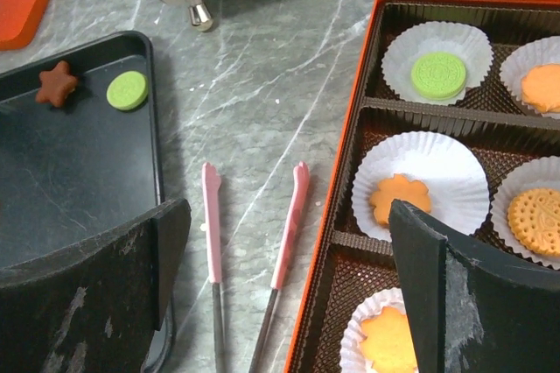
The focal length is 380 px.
If you scanned the image starting at its left edge, which would you reach last, the brown star located at [58, 81] or the green round cookie located at [439, 71]?
the green round cookie
To close the gap between the brown star located at [58, 81] and the green round cookie located at [439, 71] by moving only the green round cookie located at [439, 71], which way should the arm slide it in the image, right or left?
left
